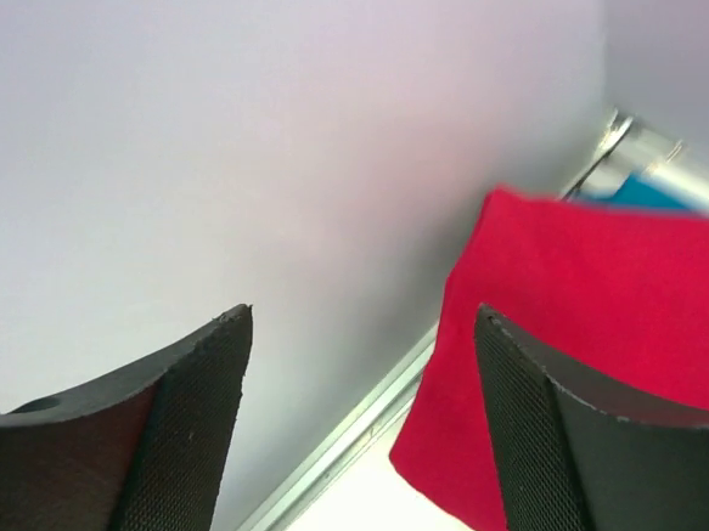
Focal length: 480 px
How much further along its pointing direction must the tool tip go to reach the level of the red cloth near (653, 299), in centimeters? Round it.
7
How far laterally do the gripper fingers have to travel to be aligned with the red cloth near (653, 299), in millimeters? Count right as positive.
+154
